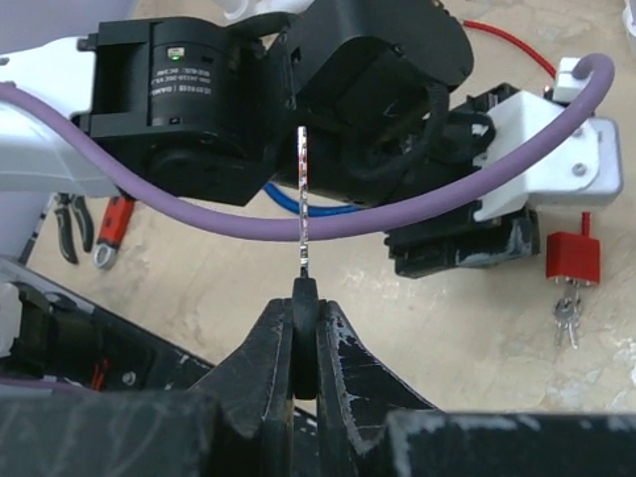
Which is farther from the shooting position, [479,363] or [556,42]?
[556,42]

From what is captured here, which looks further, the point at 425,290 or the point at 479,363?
the point at 425,290

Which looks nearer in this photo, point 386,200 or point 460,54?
point 460,54

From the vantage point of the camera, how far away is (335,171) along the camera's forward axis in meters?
0.291

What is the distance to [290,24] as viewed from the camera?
0.267m

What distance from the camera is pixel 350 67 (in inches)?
9.19

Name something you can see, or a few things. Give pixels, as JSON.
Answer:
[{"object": "key", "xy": [303, 196]}]

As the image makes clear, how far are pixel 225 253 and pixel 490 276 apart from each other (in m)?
0.273

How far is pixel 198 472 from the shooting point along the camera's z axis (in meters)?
0.032

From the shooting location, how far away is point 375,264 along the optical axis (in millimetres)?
489

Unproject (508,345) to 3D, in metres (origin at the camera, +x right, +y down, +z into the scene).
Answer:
(0.136, 0.076, 0.411)

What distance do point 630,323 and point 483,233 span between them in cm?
12.7

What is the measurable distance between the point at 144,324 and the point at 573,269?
1.446 ft

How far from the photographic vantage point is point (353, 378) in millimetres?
91

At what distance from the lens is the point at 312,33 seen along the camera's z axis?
0.240m

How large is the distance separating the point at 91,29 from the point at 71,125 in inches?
28.57

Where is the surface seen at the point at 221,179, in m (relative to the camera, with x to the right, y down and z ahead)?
(-0.045, -0.027, 0.265)

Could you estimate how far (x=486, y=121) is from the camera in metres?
0.317
